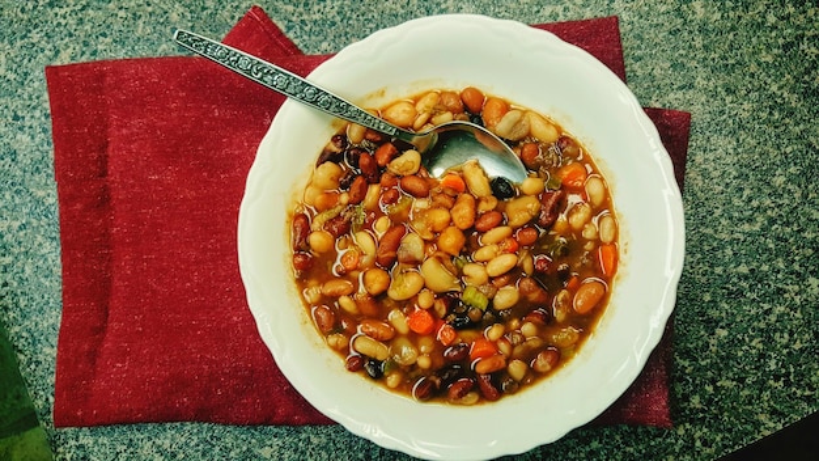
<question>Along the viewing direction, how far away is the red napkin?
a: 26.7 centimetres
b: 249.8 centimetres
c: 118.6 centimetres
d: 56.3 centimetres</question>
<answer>d</answer>
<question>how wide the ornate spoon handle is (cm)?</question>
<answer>1.0 centimetres</answer>
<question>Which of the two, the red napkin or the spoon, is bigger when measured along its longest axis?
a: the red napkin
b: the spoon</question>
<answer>a</answer>
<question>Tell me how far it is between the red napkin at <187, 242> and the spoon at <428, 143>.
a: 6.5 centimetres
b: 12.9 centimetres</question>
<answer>b</answer>
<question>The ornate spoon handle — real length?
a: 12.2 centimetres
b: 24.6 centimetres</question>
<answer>a</answer>
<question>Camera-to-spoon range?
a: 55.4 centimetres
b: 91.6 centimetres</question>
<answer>a</answer>
